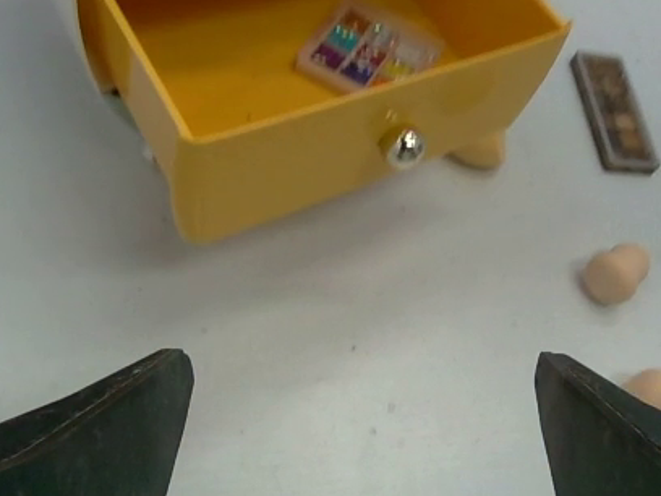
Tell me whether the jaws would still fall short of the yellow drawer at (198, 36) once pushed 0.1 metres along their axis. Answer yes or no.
Yes.
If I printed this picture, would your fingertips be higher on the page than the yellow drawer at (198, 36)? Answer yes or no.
No.
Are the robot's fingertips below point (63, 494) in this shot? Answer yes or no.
No.
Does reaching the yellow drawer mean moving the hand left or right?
left
